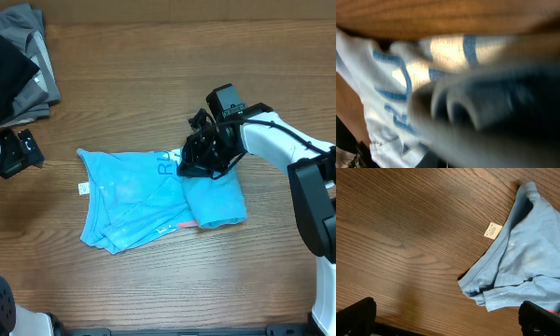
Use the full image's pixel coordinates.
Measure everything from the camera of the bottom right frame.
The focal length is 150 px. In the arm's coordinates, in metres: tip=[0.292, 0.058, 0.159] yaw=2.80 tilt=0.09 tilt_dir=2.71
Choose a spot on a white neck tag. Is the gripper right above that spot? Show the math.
White neck tag: at (493, 230)
Going straight down, the gripper lands at: (438, 226)
Offset right in the picture ~ 0.093 m
Offset up in the picture ~ -0.010 m
Picture right, in the arm's axes = (cos(yaw), sin(yaw)) = (cos(2.80), sin(2.80)) = (-0.942, 0.335)
Picture up, in the arm's axes = (-sin(yaw), cos(yaw)) = (-0.335, -0.942)
Move = offset right * picture right + offset up * picture up = 0.093 * (-0.942, 0.335) + (-0.010) * (-0.335, -0.942) = (-0.084, 0.041) m
Target = tip + move = (0.292, 0.058) + (-0.084, 0.041) = (0.208, 0.099) m
Length of the move = sqrt((-0.084)**2 + 0.041**2) = 0.093 m
Lined up (within 0.02 m)? 0.093 >= 0.02, so no
